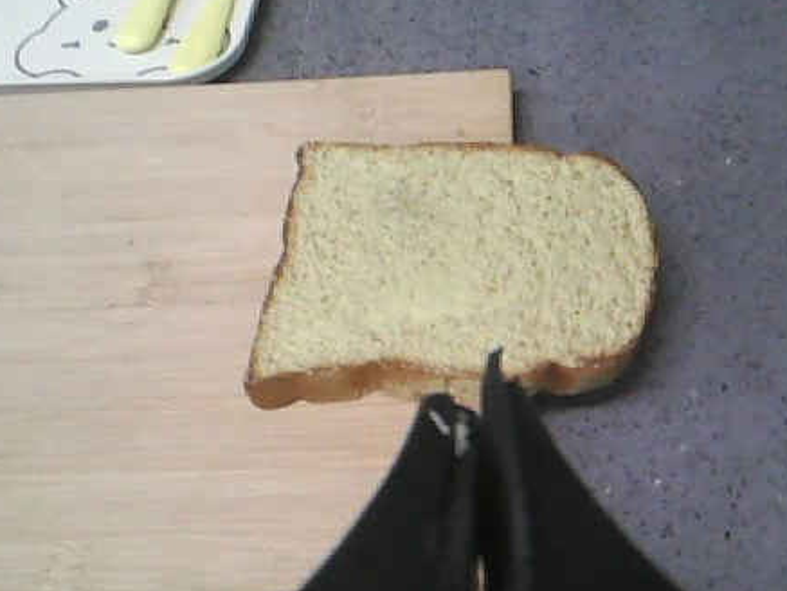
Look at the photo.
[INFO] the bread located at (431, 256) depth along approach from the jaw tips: 0.202 metres
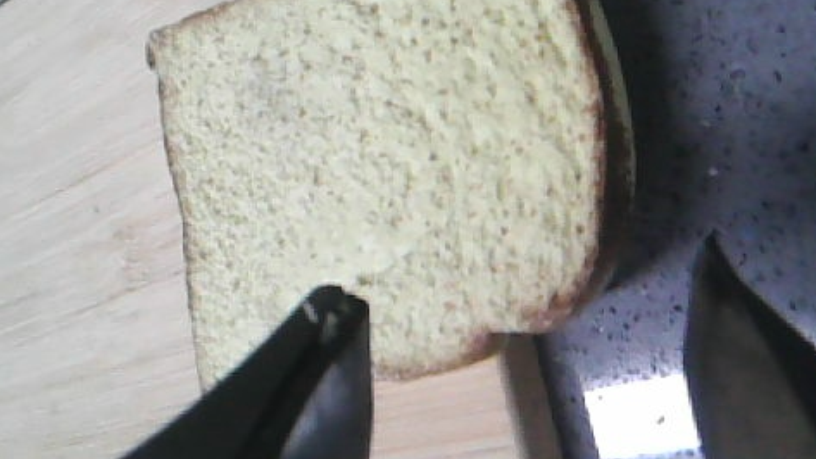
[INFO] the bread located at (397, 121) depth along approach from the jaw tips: 0.095 metres
